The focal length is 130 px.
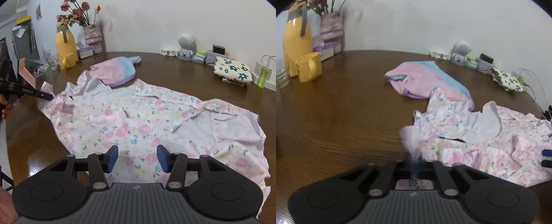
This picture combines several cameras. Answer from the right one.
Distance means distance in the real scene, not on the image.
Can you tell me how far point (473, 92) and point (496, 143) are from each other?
0.202m

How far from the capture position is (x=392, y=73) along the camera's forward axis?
0.316 m

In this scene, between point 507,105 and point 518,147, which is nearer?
point 518,147

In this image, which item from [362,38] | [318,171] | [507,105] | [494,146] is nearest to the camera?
[318,171]

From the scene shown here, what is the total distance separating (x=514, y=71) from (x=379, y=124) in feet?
2.578

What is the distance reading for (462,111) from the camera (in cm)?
23.4

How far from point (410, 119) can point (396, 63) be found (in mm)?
303

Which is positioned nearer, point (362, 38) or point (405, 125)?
point (405, 125)

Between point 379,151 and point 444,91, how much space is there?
21.4 cm

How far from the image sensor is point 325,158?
0.153 meters

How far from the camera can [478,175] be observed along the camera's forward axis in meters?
0.075

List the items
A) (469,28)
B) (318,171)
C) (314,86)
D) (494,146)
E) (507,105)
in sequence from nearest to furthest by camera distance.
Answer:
1. (318,171)
2. (494,146)
3. (314,86)
4. (507,105)
5. (469,28)

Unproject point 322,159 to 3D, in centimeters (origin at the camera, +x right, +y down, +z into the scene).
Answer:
(-13.8, 5.3, 15.1)

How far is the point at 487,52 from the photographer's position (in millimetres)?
558

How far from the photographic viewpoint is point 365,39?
54.4cm

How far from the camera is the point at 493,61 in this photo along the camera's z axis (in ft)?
1.913

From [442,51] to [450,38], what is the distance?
8.8 cm

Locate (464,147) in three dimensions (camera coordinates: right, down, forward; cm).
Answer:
(8.0, 3.7, 19.3)

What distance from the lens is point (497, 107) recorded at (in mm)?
306

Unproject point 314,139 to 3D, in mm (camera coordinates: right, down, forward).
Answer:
(-171, 26, 170)

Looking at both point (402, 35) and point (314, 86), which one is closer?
point (314, 86)

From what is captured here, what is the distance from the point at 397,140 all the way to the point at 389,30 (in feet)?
1.975

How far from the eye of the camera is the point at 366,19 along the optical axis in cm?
45.9
